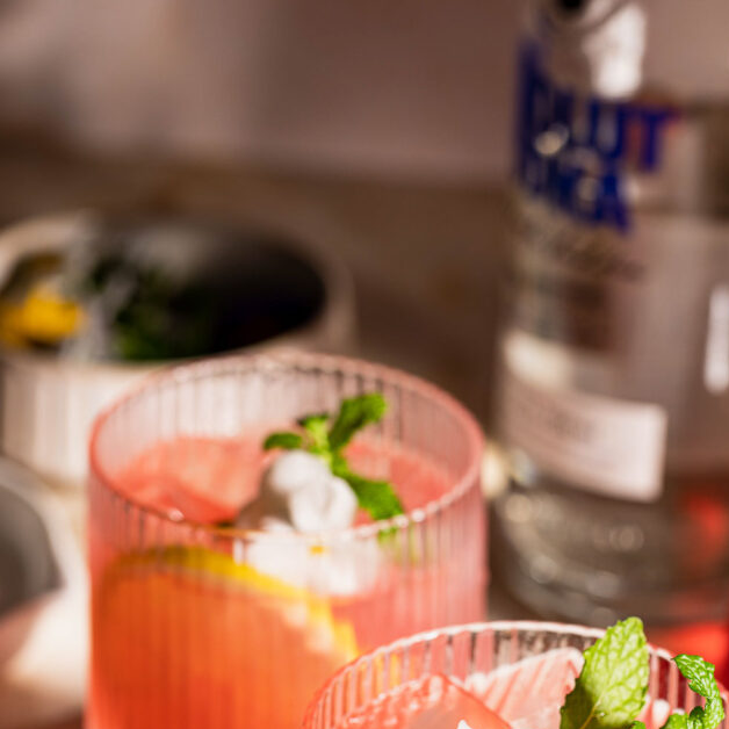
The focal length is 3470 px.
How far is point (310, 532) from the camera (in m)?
0.62
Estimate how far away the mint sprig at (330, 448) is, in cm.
63.3
